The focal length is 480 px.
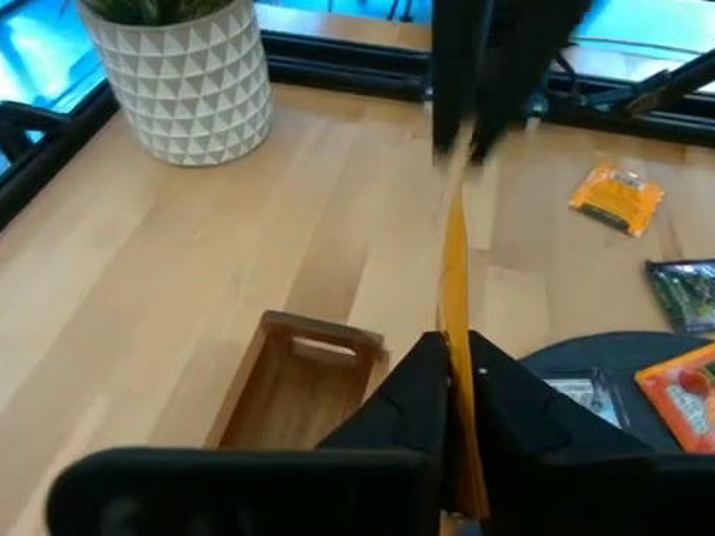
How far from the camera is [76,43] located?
235.4 centimetres

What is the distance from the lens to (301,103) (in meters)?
0.52

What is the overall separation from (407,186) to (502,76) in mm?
330

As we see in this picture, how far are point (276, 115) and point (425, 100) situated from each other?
0.15m

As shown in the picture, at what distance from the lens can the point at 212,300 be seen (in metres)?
0.36

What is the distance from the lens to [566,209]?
414 millimetres

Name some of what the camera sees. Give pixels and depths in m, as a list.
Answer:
- brown wooden tray (292, 378): 0.306 m
- white patterned plant pot (182, 75): 0.381 m

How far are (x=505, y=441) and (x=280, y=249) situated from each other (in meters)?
0.34

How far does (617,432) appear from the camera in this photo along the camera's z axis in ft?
0.20

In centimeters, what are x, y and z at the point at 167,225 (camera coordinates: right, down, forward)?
(-15.5, -3.5, 40.6)

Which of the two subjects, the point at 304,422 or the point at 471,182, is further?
the point at 471,182

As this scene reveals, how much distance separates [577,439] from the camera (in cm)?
5.9

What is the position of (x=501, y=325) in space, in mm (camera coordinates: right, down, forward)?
(104, 41, 340)

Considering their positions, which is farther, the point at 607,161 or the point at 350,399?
the point at 607,161

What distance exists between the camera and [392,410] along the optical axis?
0.225ft

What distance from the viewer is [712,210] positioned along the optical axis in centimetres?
41.0

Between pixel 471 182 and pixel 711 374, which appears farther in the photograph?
pixel 471 182

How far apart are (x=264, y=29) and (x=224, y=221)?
308 millimetres
